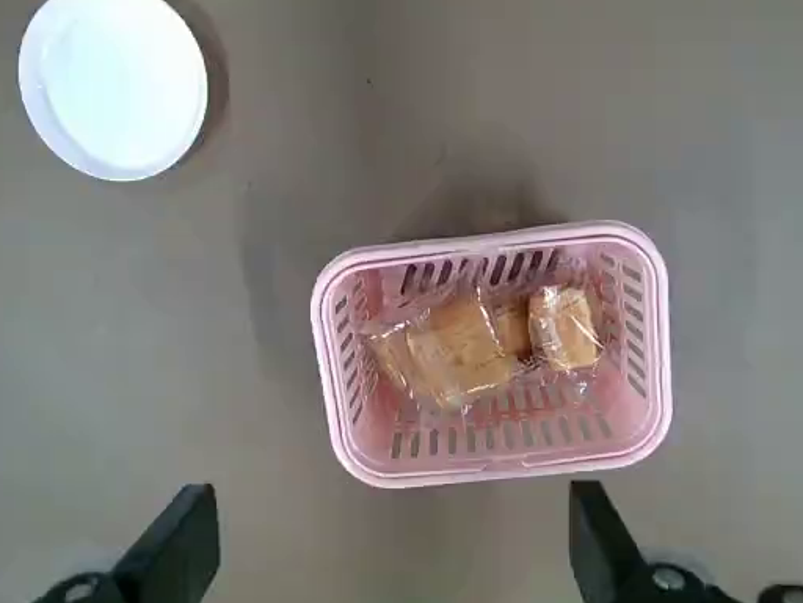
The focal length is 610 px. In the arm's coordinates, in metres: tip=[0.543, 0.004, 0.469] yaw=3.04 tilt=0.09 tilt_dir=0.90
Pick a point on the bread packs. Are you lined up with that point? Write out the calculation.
Bread packs: at (469, 341)
Spot straight below the gripper: (446, 240)
Offset right in the picture ≈ 0.022 m
Offset up in the picture ≈ -0.066 m
Picture right, in the arm's axes = (cos(yaw), sin(yaw)) = (cos(3.04), sin(3.04)) = (-0.995, 0.101)
Picture up, in the arm's axes = (-sin(yaw), cos(yaw)) = (-0.101, -0.995)
Move = offset right · picture right + offset up · picture up = 0.022 · (-0.995, 0.101) + (-0.066) · (-0.101, -0.995) = (-0.015, 0.068) m
New position = tip + move = (0.543, 0.004) + (-0.015, 0.068) = (0.528, 0.072) m
Length of the move = √((-0.015)² + 0.068²) = 0.070 m
Lined up (within 0.02 m)? 0.070 ≥ 0.02, so no
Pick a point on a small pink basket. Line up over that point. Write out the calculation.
Small pink basket: at (486, 451)
Spot straight below the gripper: (446, 240)
Offset right in the picture ≈ 0.036 m
Offset up in the picture ≈ -0.154 m
Picture right, in the arm's axes = (cos(yaw), sin(yaw)) = (cos(3.04), sin(3.04)) = (-0.995, 0.101)
Picture up, in the arm's axes = (-sin(yaw), cos(yaw)) = (-0.101, -0.995)
Move = offset right · picture right + offset up · picture up = 0.036 · (-0.995, 0.101) + (-0.154) · (-0.101, -0.995) = (-0.020, 0.157) m
New position = tip + move = (0.543, 0.004) + (-0.020, 0.157) = (0.523, 0.161) m
Length of the move = √((-0.020)² + 0.157²) = 0.158 m
Lined up before the move (within 0.02 m)? 0.158 ≥ 0.02, so no
